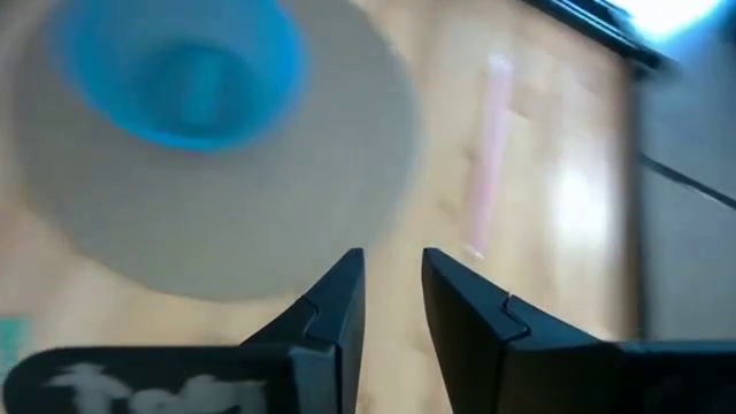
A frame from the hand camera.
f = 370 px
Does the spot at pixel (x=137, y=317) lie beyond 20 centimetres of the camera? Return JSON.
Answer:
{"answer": true}
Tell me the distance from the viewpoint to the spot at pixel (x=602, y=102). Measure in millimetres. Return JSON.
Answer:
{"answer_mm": 555}
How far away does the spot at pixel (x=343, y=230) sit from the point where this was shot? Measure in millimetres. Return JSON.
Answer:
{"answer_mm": 365}
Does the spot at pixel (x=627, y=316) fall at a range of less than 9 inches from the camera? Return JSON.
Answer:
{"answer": false}
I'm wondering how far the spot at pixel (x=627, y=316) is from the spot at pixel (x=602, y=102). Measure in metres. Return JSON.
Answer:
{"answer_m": 0.309}
